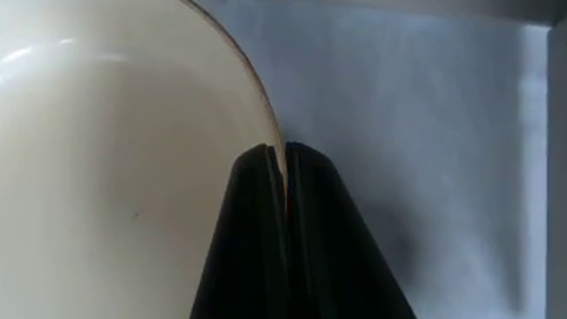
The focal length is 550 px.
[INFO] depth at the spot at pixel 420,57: 744 millimetres.
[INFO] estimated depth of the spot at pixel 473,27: 702 millimetres.
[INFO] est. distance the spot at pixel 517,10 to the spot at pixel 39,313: 608 millimetres.
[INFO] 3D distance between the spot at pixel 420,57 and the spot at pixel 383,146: 125 millimetres.
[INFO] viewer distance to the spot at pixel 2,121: 178 millimetres.
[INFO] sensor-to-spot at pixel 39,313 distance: 164 millimetres.
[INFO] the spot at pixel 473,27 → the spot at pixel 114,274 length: 637 millimetres.
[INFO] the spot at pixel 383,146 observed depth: 763 millimetres.
